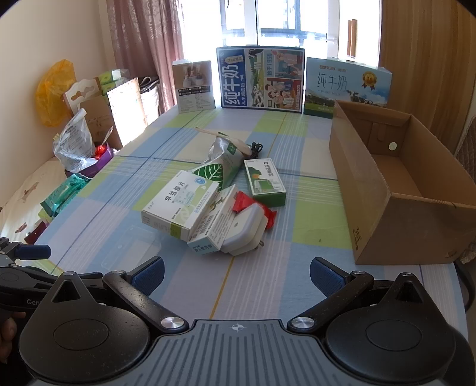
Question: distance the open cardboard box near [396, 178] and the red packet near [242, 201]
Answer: 14.4in.

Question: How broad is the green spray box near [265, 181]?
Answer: 2.3in.

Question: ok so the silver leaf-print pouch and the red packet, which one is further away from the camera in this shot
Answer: The silver leaf-print pouch.

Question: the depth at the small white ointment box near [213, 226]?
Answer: 11.2in.

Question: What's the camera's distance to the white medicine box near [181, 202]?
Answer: 12.1in.

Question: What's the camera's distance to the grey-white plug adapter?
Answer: 10.5in.

